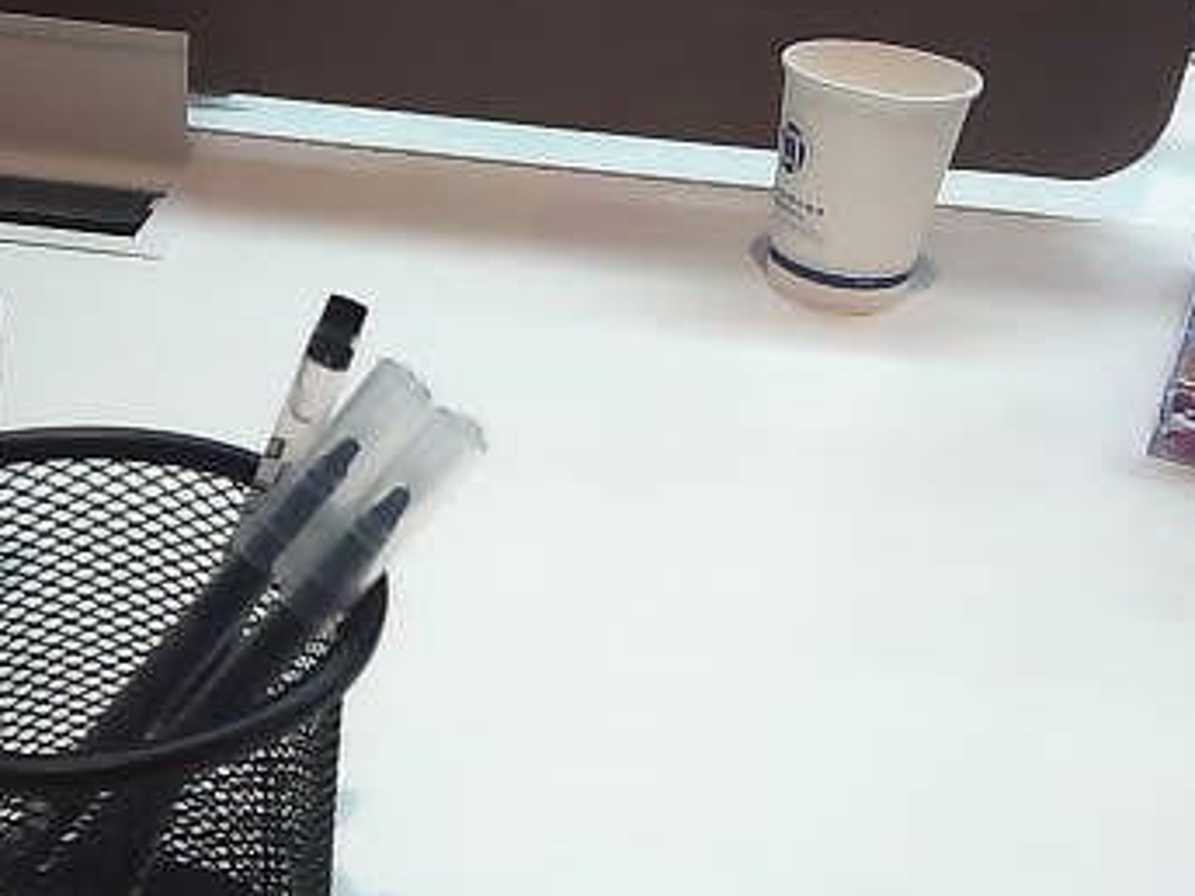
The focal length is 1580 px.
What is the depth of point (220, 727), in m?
0.203
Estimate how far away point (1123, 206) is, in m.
0.747
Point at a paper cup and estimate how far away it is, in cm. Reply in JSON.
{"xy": [873, 112], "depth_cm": 55.7}
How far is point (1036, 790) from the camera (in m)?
0.365
